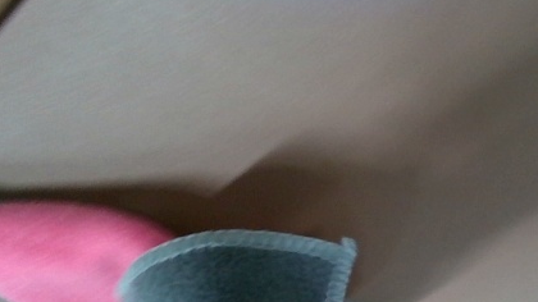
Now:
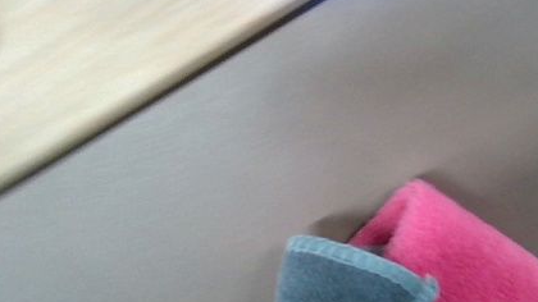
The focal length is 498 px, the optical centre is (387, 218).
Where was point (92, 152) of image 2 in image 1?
[20, 17]
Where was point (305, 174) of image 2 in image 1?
[237, 9]
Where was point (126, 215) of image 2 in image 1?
[76, 80]
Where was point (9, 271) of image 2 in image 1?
out of view
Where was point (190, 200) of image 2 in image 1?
[131, 55]
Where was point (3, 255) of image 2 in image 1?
out of view
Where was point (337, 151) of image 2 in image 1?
out of view
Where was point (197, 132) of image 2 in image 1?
out of view
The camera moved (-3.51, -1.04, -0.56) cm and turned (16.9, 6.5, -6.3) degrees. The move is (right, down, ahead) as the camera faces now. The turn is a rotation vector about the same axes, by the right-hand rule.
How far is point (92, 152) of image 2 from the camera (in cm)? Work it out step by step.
In image 1: (20, 17)
Lens distortion: small
With the camera's turn undone = (20, 17) rotated by (-16.9, -6.5, 6.3) degrees = (-21, 122)
Disparity in x = -21 − 92 = -113 px
Pixels from centre = -21 − 387 = -408 px
Depth = (focal length × move right − pixels from centre × move ahead) ÷ disparity = (498 × (-3.51) − (-408) × (-0.56)) ÷ (-113) = (-1747.98 − 228.48) ÷ (-113) = -1976.46 ÷ (-113) = 17.5 cm
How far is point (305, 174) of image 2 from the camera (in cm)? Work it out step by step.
In image 1: (237, 9)
Lens distortion: small
With the camera's turn undone = (237, 9) rotated by (-16.9, -6.5, 6.3) degrees = (203, 145)
Disparity in x = 203 − 305 = -102 px
Pixels from centre = 203 − 387 = -184 px
Depth = (focal length × move right − pixels from centre × move ahead) ÷ disparity = (498 × (-3.51) − (-184) × (-0.56)) ÷ (-102) = (-1747.98 − 103.04) ÷ (-102) = -1851.02 ÷ (-102) = 18.1 cm
